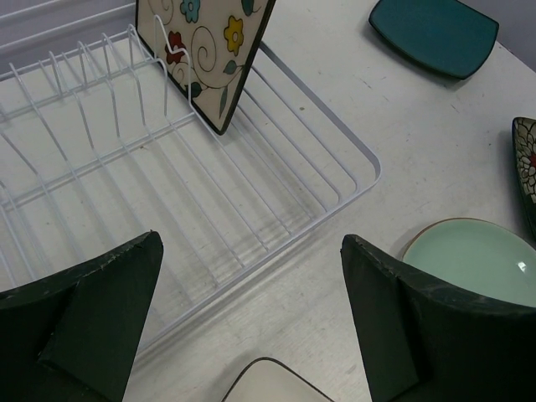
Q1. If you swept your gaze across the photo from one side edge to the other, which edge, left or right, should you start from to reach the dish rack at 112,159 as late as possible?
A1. right

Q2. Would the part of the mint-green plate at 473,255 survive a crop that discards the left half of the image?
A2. yes

